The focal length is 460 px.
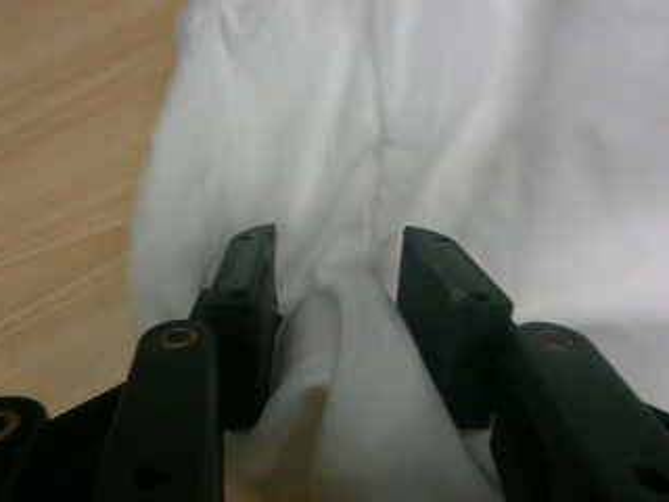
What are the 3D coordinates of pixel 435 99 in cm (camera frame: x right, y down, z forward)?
(3.2, -4.9, 14.9)

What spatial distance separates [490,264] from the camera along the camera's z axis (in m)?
0.118

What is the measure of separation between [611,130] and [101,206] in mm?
170

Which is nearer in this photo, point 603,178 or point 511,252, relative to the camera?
point 511,252

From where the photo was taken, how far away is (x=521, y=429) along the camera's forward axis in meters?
0.067

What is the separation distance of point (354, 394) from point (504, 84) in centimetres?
11.4

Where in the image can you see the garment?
(356, 346)

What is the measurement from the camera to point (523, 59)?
0.158m

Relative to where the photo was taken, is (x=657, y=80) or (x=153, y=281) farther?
(x=657, y=80)

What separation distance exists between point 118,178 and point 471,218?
0.398 feet

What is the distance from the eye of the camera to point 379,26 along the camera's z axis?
0.528 ft

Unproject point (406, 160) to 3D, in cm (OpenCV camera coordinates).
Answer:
(2.1, -2.7, 13.9)

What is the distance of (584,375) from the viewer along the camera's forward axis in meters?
0.066

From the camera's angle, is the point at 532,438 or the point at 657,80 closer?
the point at 532,438

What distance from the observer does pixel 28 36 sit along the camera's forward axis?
0.199m

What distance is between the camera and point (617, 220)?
137mm

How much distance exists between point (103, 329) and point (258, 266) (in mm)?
76

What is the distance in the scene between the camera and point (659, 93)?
0.152 m
